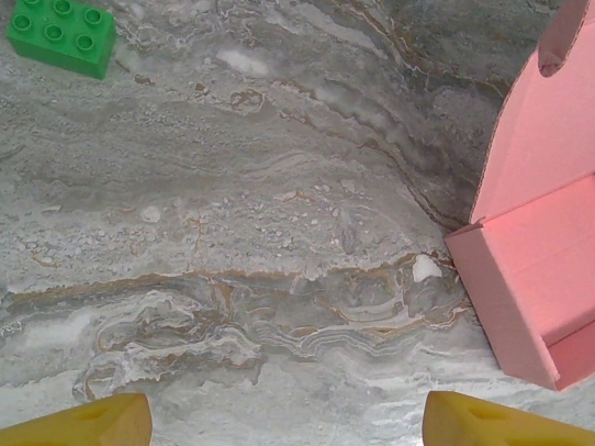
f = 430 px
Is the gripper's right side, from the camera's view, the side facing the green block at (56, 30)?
no
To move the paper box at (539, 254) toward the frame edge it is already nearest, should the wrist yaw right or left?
left
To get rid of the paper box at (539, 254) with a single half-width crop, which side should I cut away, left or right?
right
